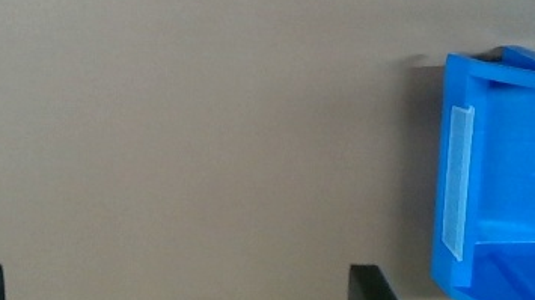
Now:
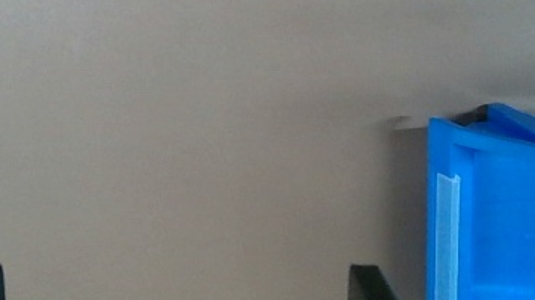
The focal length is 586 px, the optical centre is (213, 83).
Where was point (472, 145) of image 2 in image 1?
[487, 76]
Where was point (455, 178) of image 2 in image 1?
[470, 109]
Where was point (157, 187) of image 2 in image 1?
[183, 113]
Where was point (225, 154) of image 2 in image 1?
[250, 84]
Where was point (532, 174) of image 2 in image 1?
out of view
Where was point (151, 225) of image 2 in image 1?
[176, 149]
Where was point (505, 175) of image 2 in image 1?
[516, 115]
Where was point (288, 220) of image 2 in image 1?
[307, 150]
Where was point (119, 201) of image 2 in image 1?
[147, 125]
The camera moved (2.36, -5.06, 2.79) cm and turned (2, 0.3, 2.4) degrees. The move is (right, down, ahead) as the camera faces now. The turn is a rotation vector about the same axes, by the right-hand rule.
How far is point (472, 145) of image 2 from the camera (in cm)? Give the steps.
In image 1: (487, 76)
Lens distortion: small
Without the rotation = (487, 76) rotated by (-2, -0.3, -2.4) degrees = (483, 85)
Parallax in y = 85 - 145 = -60 px
Pixels from centre = 85 - 83 = 2 px
Depth = (focal length * move down - pixels from centre * move ahead) / parallax = (586 * (-5.06) - 2 * 2.79) / (-60) = (-2965.16 - 5.58) / (-60) = -2970.74 / (-60) = 49.5 cm
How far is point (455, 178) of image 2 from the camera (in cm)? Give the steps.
In image 1: (470, 109)
Lens distortion: small
Without the rotation = (470, 109) rotated by (-2, -0.3, -2.4) degrees = (468, 119)
Parallax in y = 119 - 178 = -59 px
Pixels from centre = 119 - 83 = 36 px
Depth = (focal length * move down - pixels from centre * move ahead) / parallax = (586 * (-5.06) - 36 * 2.79) / (-59) = (-2965.16 - 100.44) / (-59) = -3065.6 / (-59) = 52.0 cm
